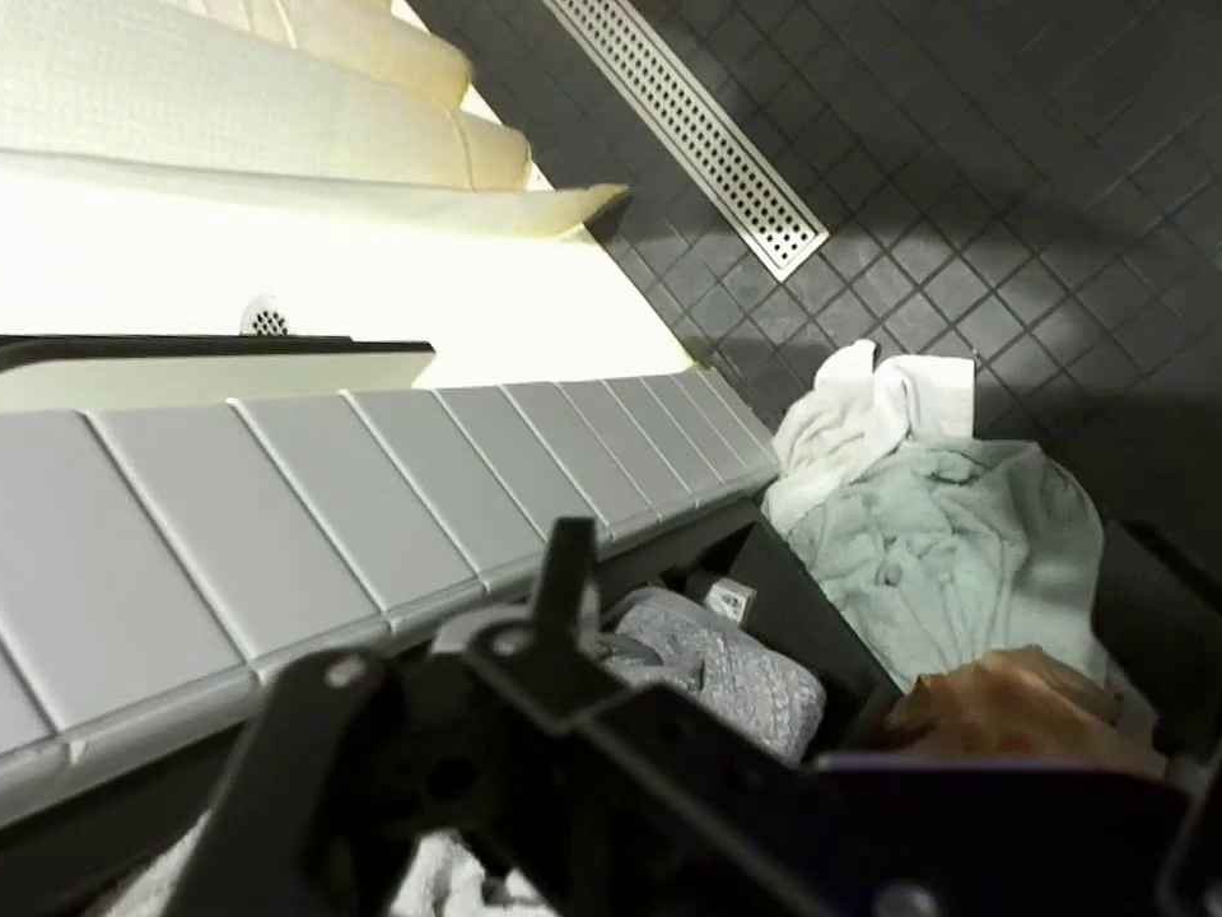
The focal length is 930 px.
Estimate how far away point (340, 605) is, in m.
0.412
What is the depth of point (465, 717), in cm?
11.1
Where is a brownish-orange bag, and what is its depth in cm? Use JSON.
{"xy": [1007, 713], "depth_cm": 73.1}
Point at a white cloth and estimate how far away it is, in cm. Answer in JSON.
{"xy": [867, 414], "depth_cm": 98.5}
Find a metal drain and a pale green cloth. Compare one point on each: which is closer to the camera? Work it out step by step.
Metal drain: at (689, 127), depth: about 104.9 cm
Pale green cloth: at (943, 549), depth: about 92.2 cm
Compare the depths: 92.2 < 104.9
Closer to the camera: pale green cloth
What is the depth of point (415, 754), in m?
0.110
